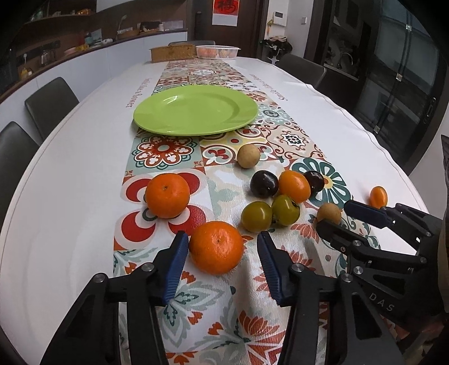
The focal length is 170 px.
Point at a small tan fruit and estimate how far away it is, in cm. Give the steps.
Position in the image: (248, 155)
Opposite edges: (248, 143), (248, 168)
Span in the image = 168 - 143 = 25 px
Real span ~ 2.8 cm
Distance from the camera = focal length * real span / span in the image = 170 * 2.8 / 25 = 19.0 cm
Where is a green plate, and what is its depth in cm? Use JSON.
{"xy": [190, 109], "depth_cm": 28.7}
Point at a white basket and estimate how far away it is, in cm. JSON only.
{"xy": [208, 52], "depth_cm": 74.3}
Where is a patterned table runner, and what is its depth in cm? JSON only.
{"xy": [226, 319], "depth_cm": 10.4}
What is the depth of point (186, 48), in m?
0.710
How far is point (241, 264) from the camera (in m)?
0.134
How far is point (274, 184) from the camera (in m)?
0.166
